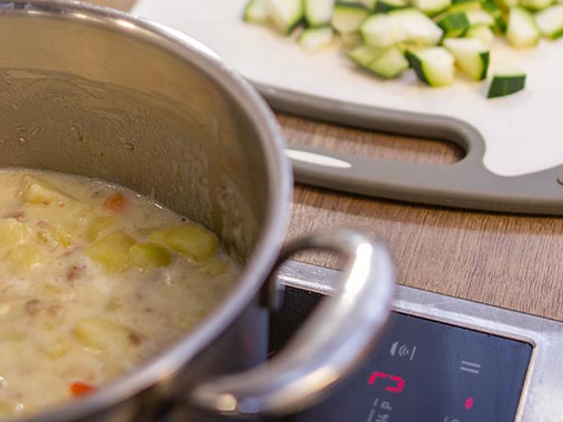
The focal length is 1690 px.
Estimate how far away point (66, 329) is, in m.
0.630
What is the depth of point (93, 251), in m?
0.667
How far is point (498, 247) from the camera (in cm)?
71.6
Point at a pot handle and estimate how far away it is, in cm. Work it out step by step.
Location: (314, 337)
Edge pixels: (239, 417), (388, 254)
Span in pixels = √((388 - 239)² + (417 - 254)²) = 221 px
True span ≈ 6.6 cm
Distance = focal length × true span / span in pixels = 1690 × 6.6 / 221 = 50.5 cm
